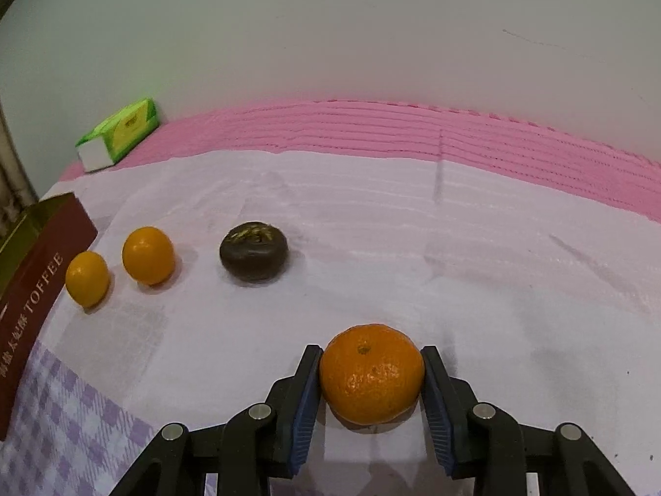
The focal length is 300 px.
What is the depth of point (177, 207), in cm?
20.7
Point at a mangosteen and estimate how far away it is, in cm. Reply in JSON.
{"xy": [253, 253], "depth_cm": 14.6}
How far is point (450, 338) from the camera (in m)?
0.13
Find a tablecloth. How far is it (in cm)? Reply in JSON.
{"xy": [470, 249], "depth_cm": 16.9}
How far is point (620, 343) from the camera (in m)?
0.12
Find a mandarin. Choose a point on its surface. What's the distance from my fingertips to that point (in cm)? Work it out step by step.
Where the fingertips would meet: at (373, 360), depth ≈ 12.9 cm
Mandarin: at (372, 376), depth ≈ 9.3 cm
Ahead = object depth - fingertip depth = 9.3 - 12.9 = -3.6 cm
Right of the fingertips ≈ -0.1 cm
Down from the fingertips ≈ -0.5 cm
Distance = sqrt(ahead^2 + right^2 + down^2) = sqrt((-3.6)^2 + (-0.1)^2 + (-0.5)^2) = 3.6 cm
